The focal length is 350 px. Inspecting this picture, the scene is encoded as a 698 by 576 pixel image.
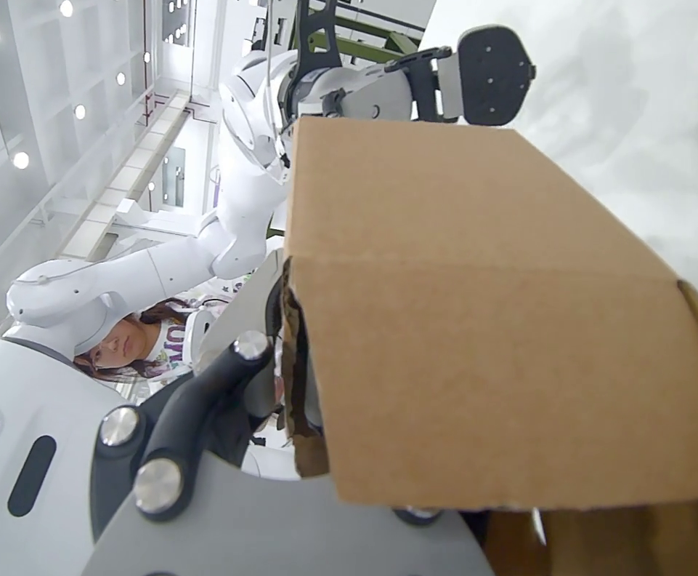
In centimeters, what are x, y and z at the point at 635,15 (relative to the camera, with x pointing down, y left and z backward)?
(-17.8, -19.3, -21.0)

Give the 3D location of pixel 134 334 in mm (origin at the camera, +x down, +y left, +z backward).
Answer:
(123, 551, -850)

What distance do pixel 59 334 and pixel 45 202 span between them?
5.38 m

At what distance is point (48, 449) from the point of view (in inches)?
12.23

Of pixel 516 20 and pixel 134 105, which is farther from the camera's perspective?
pixel 134 105

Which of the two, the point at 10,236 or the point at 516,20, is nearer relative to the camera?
the point at 516,20

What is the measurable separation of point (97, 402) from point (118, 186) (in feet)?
19.72

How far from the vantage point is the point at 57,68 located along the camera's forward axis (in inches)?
147.37

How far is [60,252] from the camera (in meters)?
4.32

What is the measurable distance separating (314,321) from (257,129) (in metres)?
0.32

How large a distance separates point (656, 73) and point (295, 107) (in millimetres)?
241

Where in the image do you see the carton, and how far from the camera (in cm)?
(467,350), 6.0 cm

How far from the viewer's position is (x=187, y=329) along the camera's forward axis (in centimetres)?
89.7

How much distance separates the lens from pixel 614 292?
0.225 ft

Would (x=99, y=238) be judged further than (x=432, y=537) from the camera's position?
Yes

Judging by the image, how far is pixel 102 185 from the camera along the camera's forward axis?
503.3 centimetres

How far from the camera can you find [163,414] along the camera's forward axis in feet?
0.23

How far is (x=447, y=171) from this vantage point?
0.10 meters
